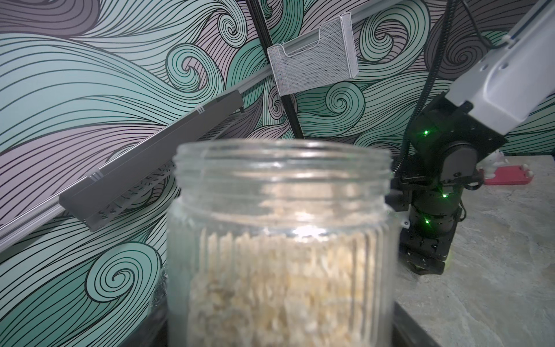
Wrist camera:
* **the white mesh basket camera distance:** 22 inches
